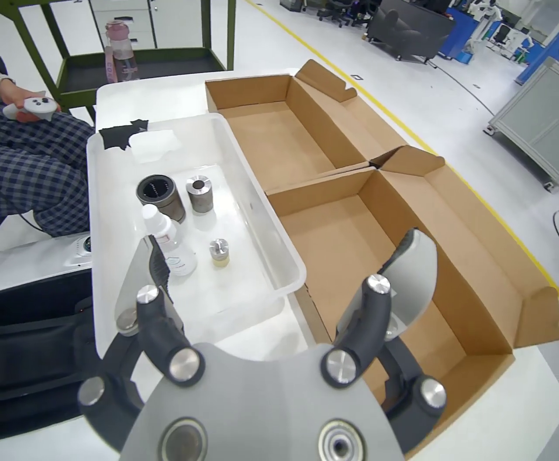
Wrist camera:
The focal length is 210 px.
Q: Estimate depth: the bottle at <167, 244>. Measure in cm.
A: ~22.3 cm
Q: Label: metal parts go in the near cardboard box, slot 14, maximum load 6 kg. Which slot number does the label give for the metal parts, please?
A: The label gives slot 14 for the metal parts.
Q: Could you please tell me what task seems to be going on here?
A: It looks as though a robot gripper is about to pick items out of a white plastic bin, perhaps to sort them into the cardboard boxes beside it.
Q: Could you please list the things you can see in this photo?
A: I can see a gripper, a white plastic bin holding a white bottle and some cylindrical metal-looking parts, two open cardboard boxes, a dark green cart with a pinkish bottle on it, and part of a person in checked clothing holding a white device.
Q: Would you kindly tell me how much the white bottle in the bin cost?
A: I'm sorry, but the photo doesn't show what the bottle cost, so I can't tell.
